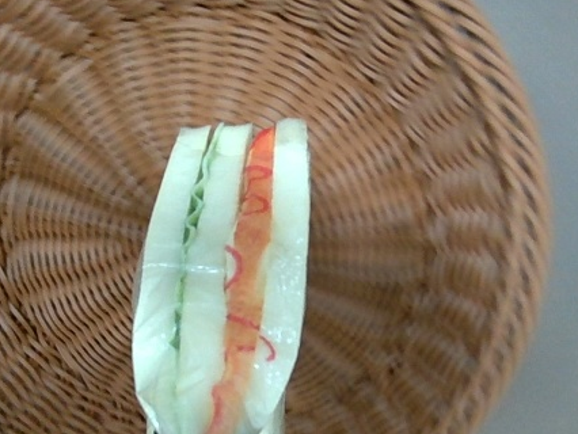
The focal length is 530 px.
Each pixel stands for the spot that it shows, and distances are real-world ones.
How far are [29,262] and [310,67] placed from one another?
0.174 metres

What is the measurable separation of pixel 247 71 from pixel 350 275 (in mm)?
110

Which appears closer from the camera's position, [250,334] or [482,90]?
[250,334]

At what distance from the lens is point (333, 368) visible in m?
0.274

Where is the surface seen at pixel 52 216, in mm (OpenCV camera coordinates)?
(-121, 0, 262)

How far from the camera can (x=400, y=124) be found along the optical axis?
0.834 ft

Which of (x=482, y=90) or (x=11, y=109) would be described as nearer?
(x=482, y=90)

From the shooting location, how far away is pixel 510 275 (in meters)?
0.218

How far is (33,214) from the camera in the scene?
26.2cm

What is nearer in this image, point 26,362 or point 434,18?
point 434,18

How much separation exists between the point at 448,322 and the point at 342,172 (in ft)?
0.279

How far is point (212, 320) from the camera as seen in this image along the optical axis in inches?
5.28

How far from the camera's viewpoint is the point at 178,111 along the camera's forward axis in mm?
254

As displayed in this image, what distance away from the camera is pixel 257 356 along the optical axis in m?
0.131

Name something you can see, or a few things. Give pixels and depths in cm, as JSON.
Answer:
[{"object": "triangular pale-bread sandwich", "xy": [227, 308], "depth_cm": 13.6}]

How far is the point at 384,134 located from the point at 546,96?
7.8 centimetres

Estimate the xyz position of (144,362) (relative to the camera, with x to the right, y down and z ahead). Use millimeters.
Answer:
(-36, 37, 127)

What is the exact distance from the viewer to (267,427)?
0.129m
